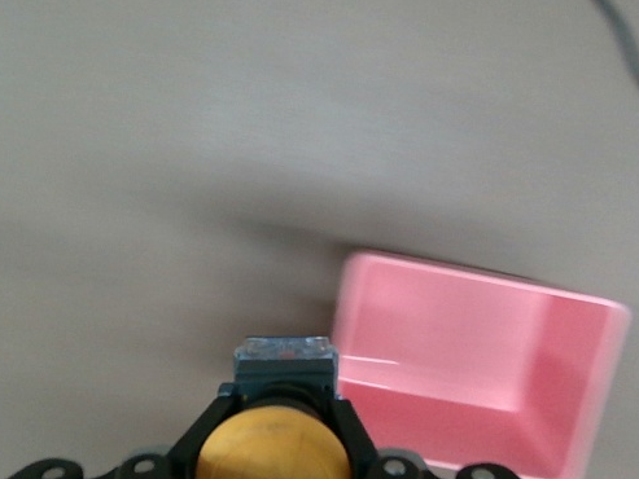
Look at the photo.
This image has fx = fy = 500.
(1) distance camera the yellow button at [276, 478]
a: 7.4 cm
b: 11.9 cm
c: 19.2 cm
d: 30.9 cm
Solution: b
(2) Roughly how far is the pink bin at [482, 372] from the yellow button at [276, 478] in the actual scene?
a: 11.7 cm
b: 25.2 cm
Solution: b
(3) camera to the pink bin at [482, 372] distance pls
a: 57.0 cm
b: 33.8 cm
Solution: b
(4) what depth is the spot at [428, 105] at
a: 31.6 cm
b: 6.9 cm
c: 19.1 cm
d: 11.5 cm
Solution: a
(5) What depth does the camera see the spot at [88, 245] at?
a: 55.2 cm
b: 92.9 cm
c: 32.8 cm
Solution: c
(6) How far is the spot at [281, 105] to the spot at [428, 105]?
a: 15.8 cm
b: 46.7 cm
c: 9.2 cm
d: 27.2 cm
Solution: c
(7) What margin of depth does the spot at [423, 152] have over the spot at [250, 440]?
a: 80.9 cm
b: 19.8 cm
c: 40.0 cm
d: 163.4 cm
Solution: b
